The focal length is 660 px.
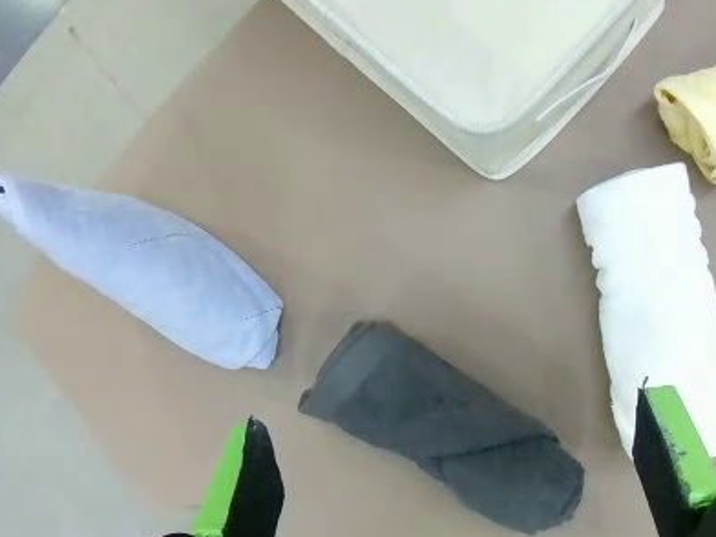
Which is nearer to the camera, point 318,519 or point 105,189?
point 318,519

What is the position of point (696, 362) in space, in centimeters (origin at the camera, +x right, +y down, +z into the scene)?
(22.6, 6.6, 40.1)

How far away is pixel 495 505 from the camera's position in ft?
1.445

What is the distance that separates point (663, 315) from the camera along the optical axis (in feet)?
1.334

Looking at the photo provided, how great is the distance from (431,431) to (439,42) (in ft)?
1.007

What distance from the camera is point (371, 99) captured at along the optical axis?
53.8 centimetres

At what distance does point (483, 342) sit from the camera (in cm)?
51.2

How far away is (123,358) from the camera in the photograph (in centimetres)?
59.0

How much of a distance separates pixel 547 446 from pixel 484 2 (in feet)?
1.159

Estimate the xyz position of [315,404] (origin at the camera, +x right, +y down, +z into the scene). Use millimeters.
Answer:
(-32, 100, 481)

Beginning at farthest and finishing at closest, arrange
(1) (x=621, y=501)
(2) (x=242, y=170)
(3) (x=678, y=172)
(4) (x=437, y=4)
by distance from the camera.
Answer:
(2) (x=242, y=170) > (4) (x=437, y=4) > (1) (x=621, y=501) > (3) (x=678, y=172)

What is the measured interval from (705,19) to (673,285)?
0.788ft

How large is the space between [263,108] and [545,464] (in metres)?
0.369

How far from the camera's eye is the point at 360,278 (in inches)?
21.13

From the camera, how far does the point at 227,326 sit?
20.11 inches

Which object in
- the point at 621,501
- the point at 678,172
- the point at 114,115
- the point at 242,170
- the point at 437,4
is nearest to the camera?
the point at 678,172

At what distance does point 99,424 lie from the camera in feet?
1.954

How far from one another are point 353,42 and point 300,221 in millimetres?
184

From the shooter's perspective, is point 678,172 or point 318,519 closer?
point 678,172

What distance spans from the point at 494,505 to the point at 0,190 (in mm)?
405

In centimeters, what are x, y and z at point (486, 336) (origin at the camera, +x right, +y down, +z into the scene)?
(10.0, 5.4, 51.1)

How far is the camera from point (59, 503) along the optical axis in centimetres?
160.2

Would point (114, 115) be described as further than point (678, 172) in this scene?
Yes
